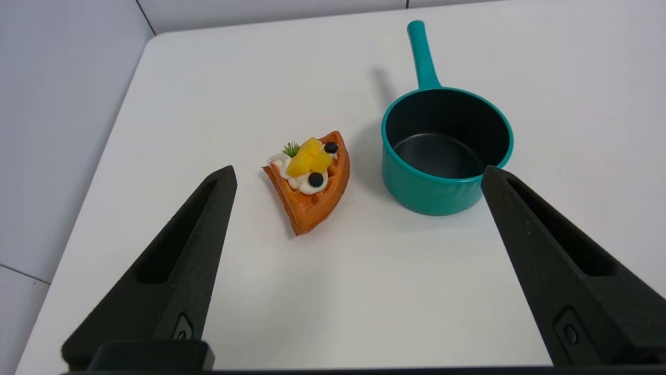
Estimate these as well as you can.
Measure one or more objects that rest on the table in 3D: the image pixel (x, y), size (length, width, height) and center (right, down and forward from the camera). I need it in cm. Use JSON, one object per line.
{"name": "waffle slice", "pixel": [305, 212], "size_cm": [7.7, 6.4, 3.7], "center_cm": [-1.2, 0.5, 31.9]}
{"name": "teal pot", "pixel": [439, 141], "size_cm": [17.8, 11.2, 7.3], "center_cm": [11.1, -6.2, 33.2]}

